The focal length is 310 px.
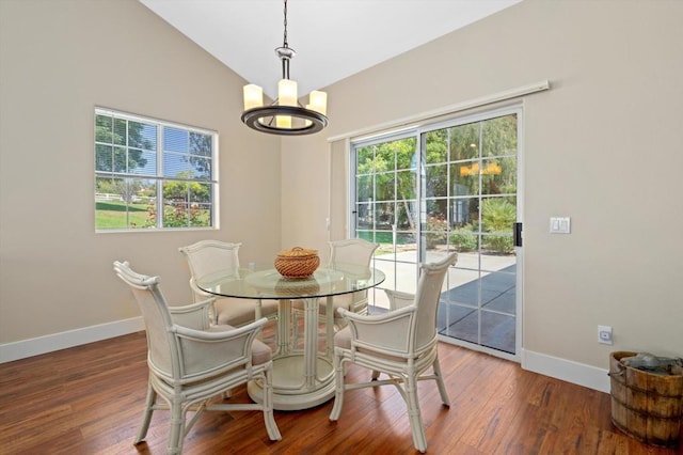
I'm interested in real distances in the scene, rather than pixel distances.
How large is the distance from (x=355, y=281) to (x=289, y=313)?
731mm

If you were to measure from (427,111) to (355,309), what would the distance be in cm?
199

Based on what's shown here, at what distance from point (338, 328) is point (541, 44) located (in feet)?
9.18

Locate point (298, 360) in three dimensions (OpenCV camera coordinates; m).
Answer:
(-0.33, 1.02, 2.41)

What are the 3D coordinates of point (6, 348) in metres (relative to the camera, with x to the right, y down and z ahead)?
(-2.83, 1.03, 2.67)

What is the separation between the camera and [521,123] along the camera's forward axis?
2.57 meters

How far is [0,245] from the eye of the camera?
2.63 m

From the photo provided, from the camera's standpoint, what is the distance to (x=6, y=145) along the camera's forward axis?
104 inches

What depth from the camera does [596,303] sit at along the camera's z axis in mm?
2232

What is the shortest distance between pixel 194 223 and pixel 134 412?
2.32m

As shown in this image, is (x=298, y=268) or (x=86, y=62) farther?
(x=86, y=62)

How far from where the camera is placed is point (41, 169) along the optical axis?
279 centimetres

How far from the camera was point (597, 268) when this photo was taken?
87.4 inches

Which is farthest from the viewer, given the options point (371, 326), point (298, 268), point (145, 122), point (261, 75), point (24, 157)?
point (261, 75)

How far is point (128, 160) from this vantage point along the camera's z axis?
11.0ft

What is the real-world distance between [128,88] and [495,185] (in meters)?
3.75

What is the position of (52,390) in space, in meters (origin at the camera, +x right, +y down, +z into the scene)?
(-2.05, 1.16, 2.24)

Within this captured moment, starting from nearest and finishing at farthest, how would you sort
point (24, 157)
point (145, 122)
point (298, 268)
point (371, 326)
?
1. point (371, 326)
2. point (298, 268)
3. point (24, 157)
4. point (145, 122)

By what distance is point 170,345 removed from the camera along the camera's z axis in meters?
1.41

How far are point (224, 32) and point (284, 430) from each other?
3896 millimetres

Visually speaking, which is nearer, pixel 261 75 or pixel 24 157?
pixel 24 157

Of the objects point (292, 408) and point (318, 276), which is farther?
point (318, 276)

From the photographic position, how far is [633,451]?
64.7 inches
